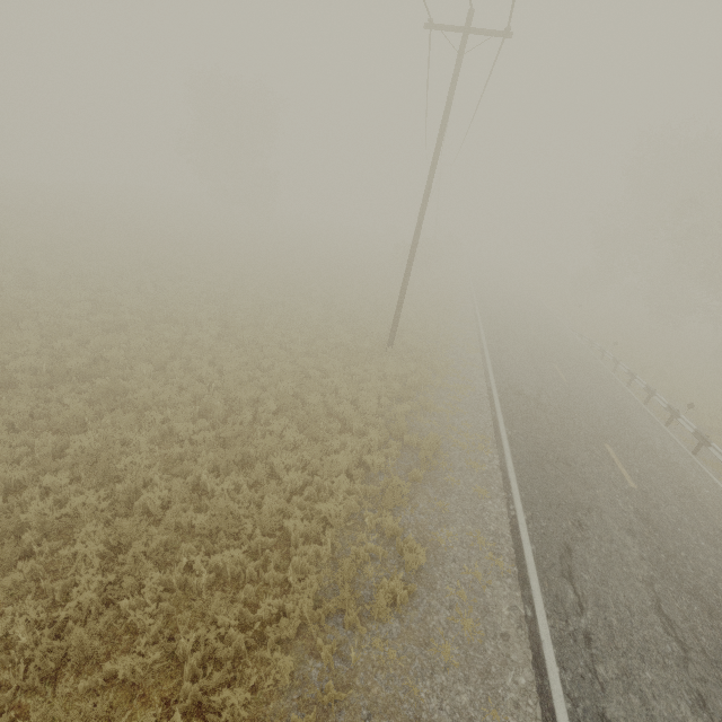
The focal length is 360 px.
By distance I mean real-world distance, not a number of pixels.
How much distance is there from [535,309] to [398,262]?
13335 millimetres

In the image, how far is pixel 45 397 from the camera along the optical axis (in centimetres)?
928

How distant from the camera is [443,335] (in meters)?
20.5

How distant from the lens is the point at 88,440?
7.86m

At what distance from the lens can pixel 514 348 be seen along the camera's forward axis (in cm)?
2044

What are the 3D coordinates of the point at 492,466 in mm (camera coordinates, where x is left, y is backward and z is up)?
(-3820, -10492, -3066)

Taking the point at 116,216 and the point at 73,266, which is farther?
the point at 116,216

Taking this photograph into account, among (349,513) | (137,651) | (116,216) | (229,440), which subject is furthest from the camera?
(116,216)

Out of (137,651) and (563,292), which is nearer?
(137,651)

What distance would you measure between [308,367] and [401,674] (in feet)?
31.4

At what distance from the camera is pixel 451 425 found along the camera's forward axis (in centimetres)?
1209

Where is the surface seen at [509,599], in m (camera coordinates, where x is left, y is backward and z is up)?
(-2.82, -6.87, -4.54)

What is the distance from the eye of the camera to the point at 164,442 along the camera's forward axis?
897cm

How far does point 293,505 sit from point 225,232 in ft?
106

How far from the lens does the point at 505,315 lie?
1075 inches

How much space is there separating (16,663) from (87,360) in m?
8.06

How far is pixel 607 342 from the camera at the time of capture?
26.0 metres

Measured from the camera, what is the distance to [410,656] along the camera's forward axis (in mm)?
5691

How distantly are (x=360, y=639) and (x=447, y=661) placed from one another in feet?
4.65

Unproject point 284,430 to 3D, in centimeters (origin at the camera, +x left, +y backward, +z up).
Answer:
(200, -948, -182)

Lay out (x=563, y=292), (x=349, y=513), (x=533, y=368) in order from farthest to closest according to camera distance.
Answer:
1. (x=563, y=292)
2. (x=533, y=368)
3. (x=349, y=513)

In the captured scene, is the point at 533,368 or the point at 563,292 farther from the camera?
the point at 563,292
